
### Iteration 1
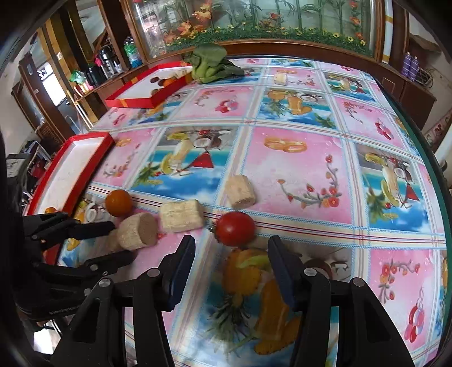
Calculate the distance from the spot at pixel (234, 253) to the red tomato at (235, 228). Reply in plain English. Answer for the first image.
~2.9 centimetres

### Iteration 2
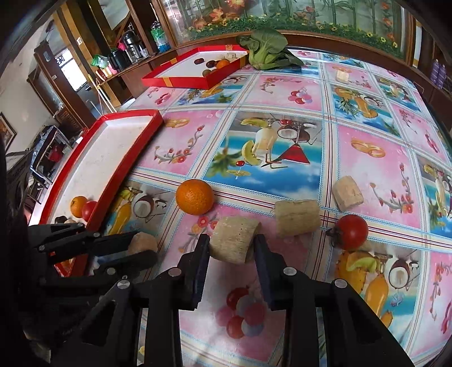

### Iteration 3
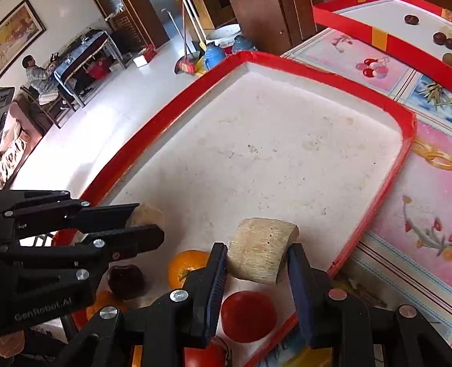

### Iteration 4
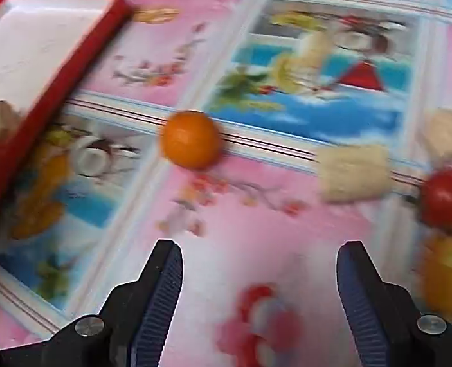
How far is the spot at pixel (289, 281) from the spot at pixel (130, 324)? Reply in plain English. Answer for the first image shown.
I get 15.9 centimetres.

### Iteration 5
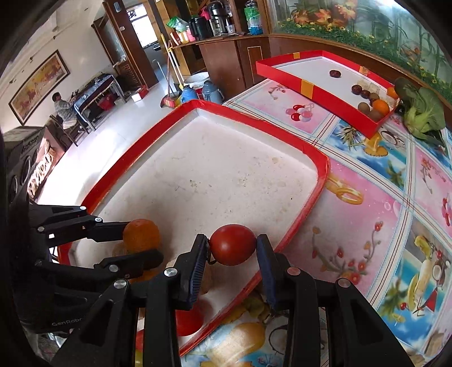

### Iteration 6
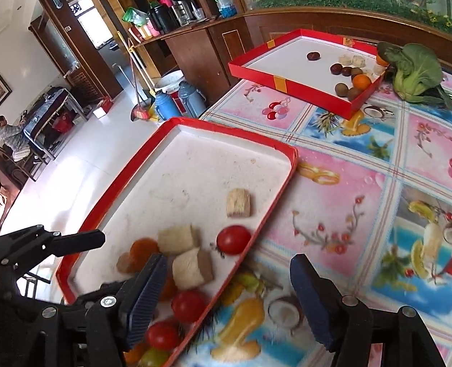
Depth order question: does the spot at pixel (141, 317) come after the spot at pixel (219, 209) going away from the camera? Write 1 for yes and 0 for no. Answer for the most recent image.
0
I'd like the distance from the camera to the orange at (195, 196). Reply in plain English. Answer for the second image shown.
The depth is 14.5 centimetres.
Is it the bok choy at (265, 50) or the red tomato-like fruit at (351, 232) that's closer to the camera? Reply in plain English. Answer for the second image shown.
The red tomato-like fruit is the nearer one.
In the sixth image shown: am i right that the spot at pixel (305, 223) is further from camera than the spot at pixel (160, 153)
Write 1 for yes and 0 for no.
0
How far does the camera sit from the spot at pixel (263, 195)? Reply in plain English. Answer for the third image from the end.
Maybe 21.4 centimetres.
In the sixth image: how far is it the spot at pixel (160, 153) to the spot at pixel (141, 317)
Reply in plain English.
About 27.9 centimetres, straight-line.
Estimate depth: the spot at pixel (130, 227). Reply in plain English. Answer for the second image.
Looks like 17.8 centimetres.
